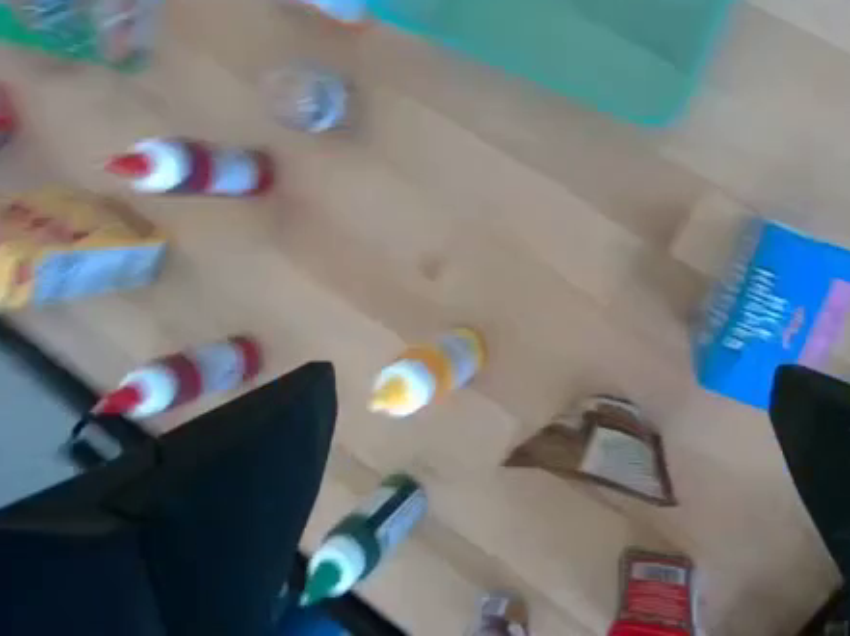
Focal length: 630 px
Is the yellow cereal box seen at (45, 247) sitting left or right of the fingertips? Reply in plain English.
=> To bring the tool in line with the yellow cereal box seen at (45, 247), nudge it left.
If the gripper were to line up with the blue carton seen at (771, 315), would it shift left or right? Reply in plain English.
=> Horizontally, the blue carton seen at (771, 315) is offset from the gripper to the right.
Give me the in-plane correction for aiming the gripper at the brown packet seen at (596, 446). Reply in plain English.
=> The lateral and vertical move bringing the gripper in line with the brown packet seen at (596, 446) is 38 mm to the right and 138 mm down.
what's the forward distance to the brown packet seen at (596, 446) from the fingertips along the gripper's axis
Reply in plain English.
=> Ignoring sideways offset, the brown packet seen at (596, 446) is ahead of the fingertips along the approach axis by 181 mm.
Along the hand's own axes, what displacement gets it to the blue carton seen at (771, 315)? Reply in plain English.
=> In the end effector's frame, the offset from the fingertips to the blue carton seen at (771, 315) is 93 mm to the right, 40 mm down and 126 mm forward.
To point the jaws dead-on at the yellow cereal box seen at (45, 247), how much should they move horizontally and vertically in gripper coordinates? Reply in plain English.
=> The alignment correction needed for the yellow cereal box seen at (45, 247) in the tool frame is 287 mm to the left and 55 mm down.
